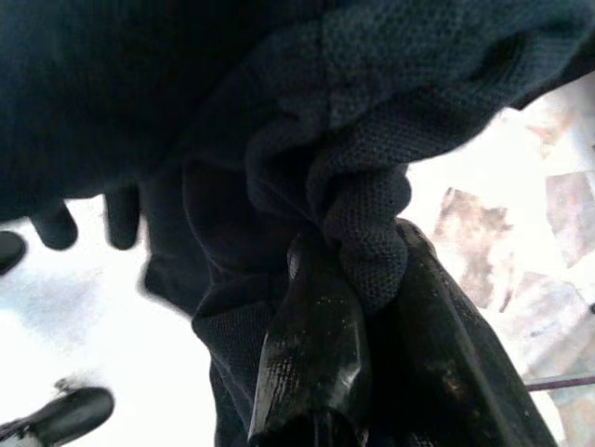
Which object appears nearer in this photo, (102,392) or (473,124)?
(473,124)

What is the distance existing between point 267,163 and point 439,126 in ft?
0.102

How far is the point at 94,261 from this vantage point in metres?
0.677

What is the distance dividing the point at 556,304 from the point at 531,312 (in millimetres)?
99

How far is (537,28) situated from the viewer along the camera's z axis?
0.056 metres

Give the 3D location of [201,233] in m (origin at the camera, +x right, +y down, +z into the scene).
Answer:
(-0.033, 0.005, 0.128)

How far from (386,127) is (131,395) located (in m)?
0.720

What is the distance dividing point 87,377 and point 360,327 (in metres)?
0.707

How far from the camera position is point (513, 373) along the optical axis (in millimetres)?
57

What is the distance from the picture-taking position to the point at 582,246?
110.3cm

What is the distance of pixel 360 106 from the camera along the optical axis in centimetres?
5.7

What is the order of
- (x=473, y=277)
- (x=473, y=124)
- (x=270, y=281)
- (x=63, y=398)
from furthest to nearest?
(x=473, y=277) > (x=63, y=398) > (x=270, y=281) > (x=473, y=124)

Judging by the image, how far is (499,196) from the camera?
3.396ft

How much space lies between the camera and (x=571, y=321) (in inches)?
40.22

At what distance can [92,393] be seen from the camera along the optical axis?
1.980 feet

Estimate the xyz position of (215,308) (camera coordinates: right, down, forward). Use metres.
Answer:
(-0.026, 0.028, 0.116)

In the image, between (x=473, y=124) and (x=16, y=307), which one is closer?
(x=473, y=124)

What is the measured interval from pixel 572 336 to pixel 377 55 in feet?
4.108

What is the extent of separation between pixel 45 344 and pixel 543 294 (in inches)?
45.26

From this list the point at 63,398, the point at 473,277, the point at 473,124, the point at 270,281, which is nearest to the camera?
the point at 473,124

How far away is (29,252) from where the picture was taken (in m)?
0.625

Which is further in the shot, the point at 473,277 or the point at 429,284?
the point at 473,277

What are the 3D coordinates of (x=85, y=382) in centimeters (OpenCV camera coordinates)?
(-35.0, 26.8, 61.4)
